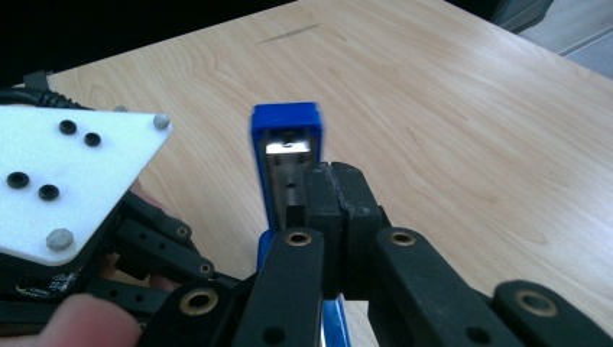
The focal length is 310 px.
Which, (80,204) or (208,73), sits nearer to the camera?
(80,204)

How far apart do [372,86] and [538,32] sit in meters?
1.637

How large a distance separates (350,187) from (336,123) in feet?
0.691

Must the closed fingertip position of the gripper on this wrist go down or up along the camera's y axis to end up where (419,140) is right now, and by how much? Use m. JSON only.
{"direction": "up", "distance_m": 0.038}

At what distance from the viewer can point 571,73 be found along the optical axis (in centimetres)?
34.4

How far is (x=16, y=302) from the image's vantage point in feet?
0.376

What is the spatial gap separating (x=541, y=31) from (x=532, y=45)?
147.5 cm

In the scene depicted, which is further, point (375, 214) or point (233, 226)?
point (233, 226)

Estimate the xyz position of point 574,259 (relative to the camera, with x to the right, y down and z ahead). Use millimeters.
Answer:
(185, 59, 214)

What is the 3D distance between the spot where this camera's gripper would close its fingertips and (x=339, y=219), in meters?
0.032

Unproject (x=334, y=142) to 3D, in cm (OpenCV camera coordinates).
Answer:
(2.7, -2.9, 28.1)

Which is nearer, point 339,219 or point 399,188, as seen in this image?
point 339,219

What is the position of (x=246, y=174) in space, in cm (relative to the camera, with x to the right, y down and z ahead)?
(-4.9, 0.0, 26.1)

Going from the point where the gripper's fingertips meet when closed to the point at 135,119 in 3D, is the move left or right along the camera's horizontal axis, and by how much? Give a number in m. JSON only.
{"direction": "left", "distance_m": 0.071}

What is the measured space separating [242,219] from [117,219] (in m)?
0.098

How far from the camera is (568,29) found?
1482mm

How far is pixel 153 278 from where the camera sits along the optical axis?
16.5 cm

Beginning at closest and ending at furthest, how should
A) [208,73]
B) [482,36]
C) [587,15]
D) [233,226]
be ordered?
[233,226] < [208,73] < [482,36] < [587,15]

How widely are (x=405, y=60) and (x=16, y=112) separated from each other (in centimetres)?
35.4

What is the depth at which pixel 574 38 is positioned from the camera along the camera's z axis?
1435mm

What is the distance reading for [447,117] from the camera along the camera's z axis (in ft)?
0.985

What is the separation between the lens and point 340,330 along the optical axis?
17.2 centimetres

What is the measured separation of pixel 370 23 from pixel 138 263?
0.391 m

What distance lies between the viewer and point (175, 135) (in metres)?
0.289

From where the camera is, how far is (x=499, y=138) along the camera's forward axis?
0.284m

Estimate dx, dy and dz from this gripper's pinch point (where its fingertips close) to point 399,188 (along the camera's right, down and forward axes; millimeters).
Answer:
(66, 3, 138)

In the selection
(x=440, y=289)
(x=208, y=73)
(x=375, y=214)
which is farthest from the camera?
(x=208, y=73)
